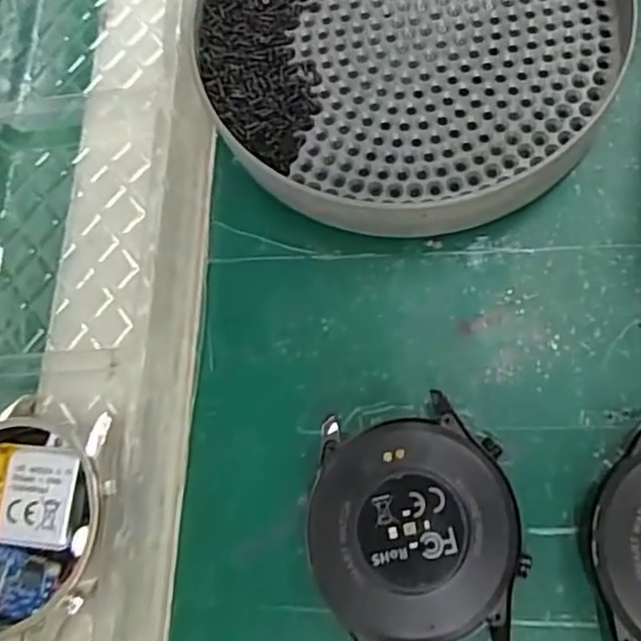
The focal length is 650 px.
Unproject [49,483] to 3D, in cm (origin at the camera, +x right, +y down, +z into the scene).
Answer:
(-6.1, 3.7, 15.5)

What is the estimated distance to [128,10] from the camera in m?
0.199

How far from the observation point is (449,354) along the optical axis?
156mm

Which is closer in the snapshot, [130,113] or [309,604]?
[309,604]

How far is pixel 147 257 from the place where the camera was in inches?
6.82

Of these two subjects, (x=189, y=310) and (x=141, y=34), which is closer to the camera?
(x=189, y=310)

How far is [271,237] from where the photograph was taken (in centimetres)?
17.2

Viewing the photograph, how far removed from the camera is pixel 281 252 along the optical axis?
0.560 feet

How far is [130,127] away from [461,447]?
0.415 ft

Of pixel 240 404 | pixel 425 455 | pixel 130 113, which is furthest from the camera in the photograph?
pixel 130 113

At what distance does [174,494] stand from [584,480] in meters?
0.095

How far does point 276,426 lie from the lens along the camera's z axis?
15.9 centimetres

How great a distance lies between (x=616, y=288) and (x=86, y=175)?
0.479 ft

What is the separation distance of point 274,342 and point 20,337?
0.069 metres

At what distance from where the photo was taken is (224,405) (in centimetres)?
16.3

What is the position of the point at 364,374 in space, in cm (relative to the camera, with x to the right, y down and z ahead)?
(1.1, 1.3, 15.9)

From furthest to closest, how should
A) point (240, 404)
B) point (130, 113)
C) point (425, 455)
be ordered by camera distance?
point (130, 113) → point (240, 404) → point (425, 455)

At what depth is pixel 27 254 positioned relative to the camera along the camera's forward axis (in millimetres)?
185

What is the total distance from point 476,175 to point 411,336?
0.044 metres

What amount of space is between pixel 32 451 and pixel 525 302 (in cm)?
12.2

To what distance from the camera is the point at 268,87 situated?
169mm

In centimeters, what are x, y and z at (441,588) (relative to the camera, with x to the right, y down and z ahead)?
(2.5, 5.4, 13.3)
